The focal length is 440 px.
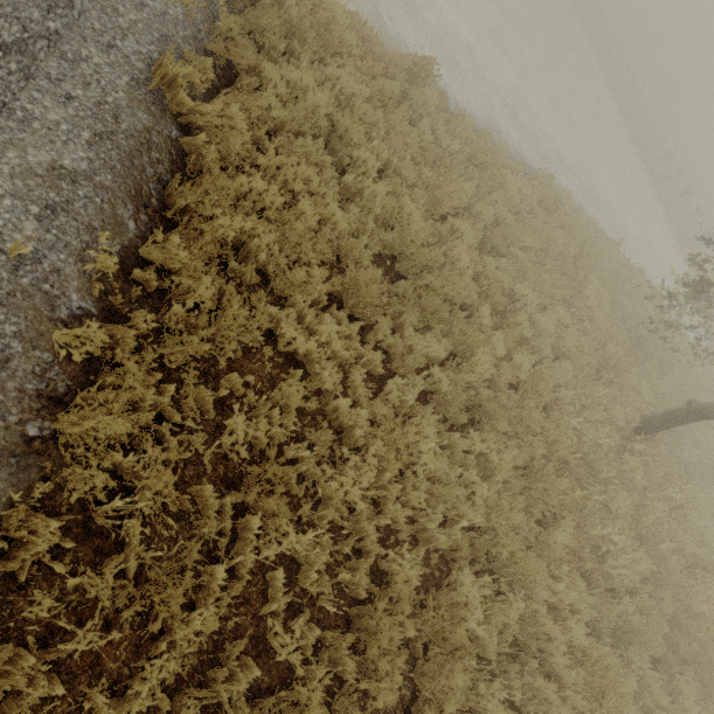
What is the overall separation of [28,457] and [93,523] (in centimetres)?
71

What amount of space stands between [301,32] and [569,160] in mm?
14934

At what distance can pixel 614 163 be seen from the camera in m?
25.9

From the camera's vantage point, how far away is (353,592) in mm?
4498

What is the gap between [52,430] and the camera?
10.3 feet

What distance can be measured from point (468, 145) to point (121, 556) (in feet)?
34.2

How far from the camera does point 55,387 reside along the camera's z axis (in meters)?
3.19

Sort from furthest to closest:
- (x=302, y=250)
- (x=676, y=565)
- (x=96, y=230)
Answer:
(x=676, y=565) → (x=302, y=250) → (x=96, y=230)

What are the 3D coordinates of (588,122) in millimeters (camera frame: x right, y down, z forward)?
(13114, -13434, 25689)

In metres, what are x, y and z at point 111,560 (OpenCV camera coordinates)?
(-1.84, 1.52, 3.18)

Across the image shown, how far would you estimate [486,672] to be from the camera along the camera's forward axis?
17.7ft

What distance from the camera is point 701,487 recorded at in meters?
11.5

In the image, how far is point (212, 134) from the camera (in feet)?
16.7

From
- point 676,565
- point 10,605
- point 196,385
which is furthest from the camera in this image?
point 676,565

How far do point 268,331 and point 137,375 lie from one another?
71.8 inches

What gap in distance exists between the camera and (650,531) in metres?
9.17

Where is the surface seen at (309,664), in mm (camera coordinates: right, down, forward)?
(-447, 2781, 4031)

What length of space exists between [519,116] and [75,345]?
1719 cm

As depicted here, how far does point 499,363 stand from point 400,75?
20.0 ft

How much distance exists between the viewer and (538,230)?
10.3 metres

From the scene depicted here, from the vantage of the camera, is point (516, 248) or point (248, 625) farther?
point (516, 248)

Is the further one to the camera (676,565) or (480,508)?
(676,565)

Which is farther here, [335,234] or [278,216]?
[335,234]
